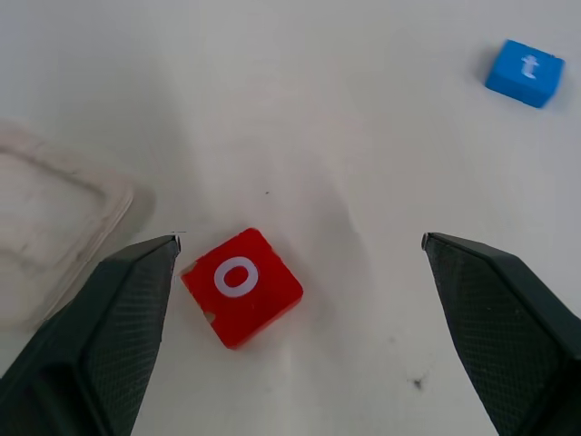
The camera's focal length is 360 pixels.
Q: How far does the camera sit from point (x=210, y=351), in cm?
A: Somewhere near 12.5 cm.
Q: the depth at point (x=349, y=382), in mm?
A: 123 mm, roughly.
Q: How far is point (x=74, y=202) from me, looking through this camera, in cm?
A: 15.3 cm.
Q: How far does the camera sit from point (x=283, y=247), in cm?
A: Its depth is about 14.5 cm.
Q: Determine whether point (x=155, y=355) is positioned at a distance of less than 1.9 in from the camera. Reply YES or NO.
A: NO.
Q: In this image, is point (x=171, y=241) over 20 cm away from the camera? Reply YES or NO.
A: NO.
